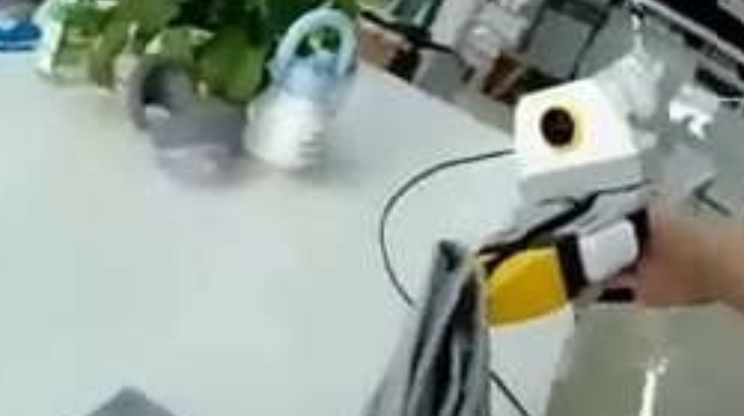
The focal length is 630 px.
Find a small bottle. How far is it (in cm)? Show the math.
Pixel: (290, 111)
Edge pixels: (270, 164), (335, 10)
Apparent size = sqrt((335 - 270)^2 + (164 - 10)^2) = 167 px
Actual size ≈ 20.8 cm
Distance from the camera = focal length * actual size / apparent size = 630 * 20.8 / 167 = 78.5 cm
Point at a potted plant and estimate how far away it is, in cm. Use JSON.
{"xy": [194, 4], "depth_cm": 68.0}
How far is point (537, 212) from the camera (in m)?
0.353
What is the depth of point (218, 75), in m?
0.695
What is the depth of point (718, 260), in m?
0.357
